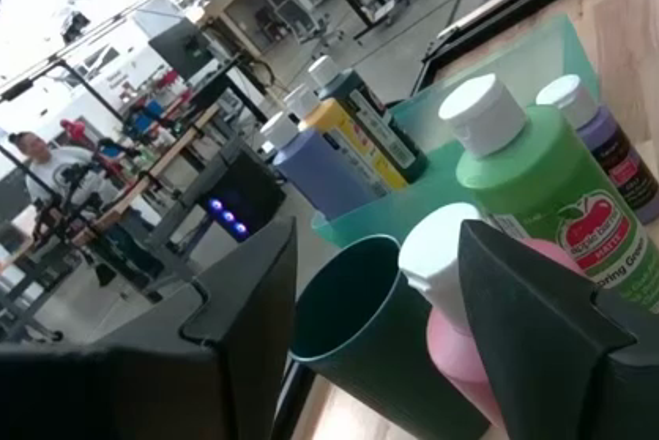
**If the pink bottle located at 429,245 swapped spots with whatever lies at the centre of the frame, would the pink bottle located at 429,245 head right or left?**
left

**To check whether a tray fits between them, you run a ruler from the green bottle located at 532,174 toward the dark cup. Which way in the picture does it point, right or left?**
left

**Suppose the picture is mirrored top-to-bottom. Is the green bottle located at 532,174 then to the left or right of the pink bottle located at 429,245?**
right

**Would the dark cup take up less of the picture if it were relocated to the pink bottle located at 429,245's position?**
no

